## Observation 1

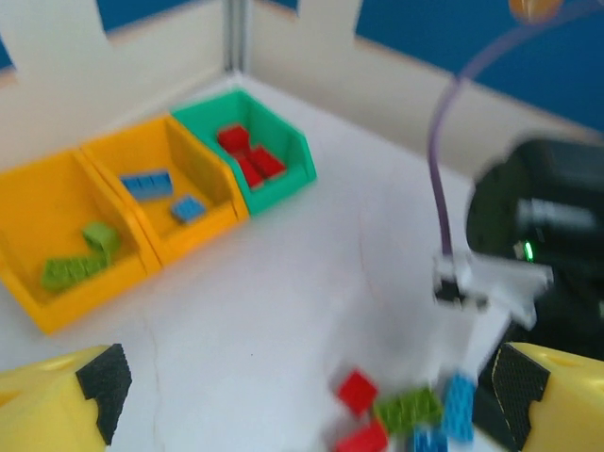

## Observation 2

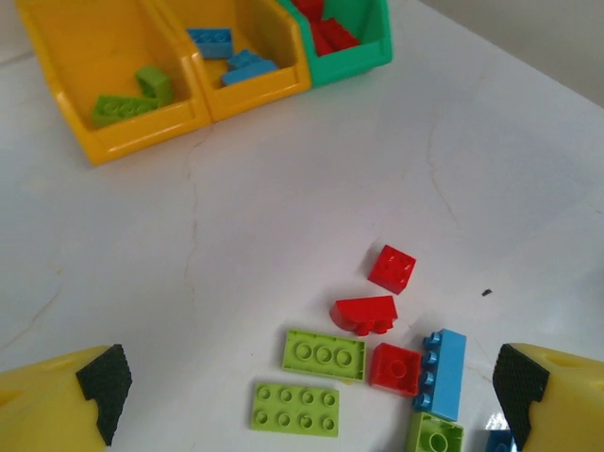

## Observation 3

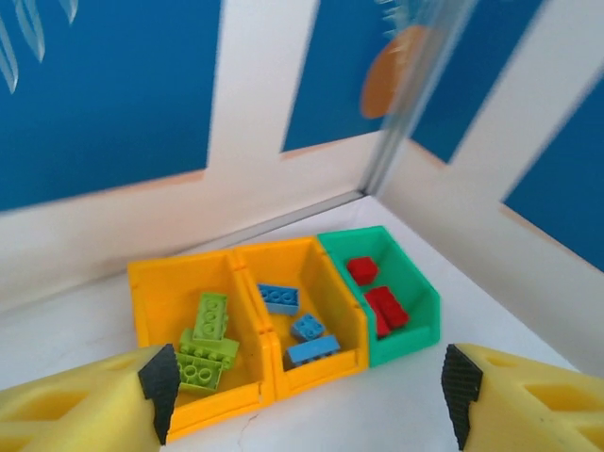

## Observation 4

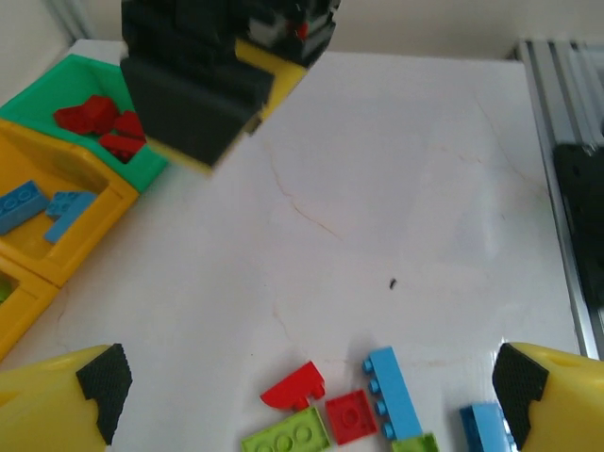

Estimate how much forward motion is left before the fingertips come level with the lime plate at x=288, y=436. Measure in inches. Around 4.6 in.
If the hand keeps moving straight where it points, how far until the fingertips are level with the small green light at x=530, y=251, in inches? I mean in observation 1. Around 3.7 in.
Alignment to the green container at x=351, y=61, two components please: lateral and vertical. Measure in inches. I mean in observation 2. Right 2.1 in; up 2.3 in.
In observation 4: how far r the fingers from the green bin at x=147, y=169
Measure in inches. Around 14.5 in.
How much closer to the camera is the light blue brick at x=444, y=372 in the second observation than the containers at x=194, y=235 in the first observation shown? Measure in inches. 5.8 in.
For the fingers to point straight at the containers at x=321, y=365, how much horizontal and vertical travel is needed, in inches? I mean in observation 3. Right 0.7 in; down 9.7 in.
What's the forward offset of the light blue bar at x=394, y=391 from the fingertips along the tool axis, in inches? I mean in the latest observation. Around 4.9 in.
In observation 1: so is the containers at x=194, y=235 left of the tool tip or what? Yes.
